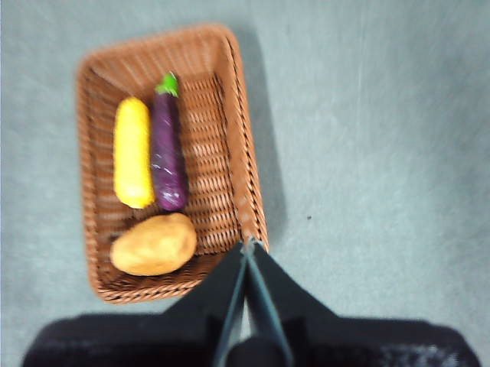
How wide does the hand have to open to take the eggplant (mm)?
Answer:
32
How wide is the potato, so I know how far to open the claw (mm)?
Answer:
58
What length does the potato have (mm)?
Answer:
87
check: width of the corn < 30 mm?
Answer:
No.
